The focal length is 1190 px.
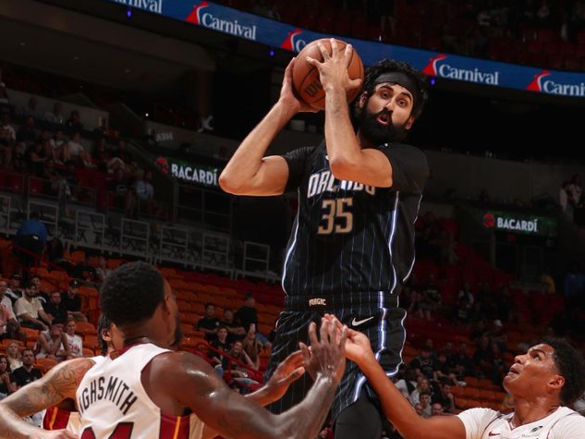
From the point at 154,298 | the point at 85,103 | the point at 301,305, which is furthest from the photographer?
the point at 85,103

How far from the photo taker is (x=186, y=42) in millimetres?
26484

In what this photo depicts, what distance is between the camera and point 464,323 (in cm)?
2319

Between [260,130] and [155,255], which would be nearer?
[260,130]

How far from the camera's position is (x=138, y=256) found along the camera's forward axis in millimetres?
20997

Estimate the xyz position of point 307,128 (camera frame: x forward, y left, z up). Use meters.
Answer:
(27.44, -0.34, 2.11)

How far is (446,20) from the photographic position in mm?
28526

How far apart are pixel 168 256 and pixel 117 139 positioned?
2.74 m

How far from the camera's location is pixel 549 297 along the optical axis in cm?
2601

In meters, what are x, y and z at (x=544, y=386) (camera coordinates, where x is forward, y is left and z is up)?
(5.83, -1.23, -0.82)

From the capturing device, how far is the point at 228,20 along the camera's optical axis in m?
24.0

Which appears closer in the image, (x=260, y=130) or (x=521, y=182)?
(x=260, y=130)

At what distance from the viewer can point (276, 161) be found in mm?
5303

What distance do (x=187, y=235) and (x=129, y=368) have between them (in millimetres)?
18164

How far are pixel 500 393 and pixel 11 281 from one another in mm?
8346

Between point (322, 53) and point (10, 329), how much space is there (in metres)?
9.75

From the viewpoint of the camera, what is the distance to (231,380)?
14.3m

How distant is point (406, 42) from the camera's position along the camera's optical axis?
26.6m

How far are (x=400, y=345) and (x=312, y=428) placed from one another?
1107 mm

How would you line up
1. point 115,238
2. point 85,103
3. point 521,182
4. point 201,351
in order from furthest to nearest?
point 521,182 > point 85,103 > point 115,238 > point 201,351

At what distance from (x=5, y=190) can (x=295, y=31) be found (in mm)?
7685

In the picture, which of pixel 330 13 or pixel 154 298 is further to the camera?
pixel 330 13

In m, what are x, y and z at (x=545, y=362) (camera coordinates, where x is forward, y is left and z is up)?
(5.83, -1.24, -0.70)
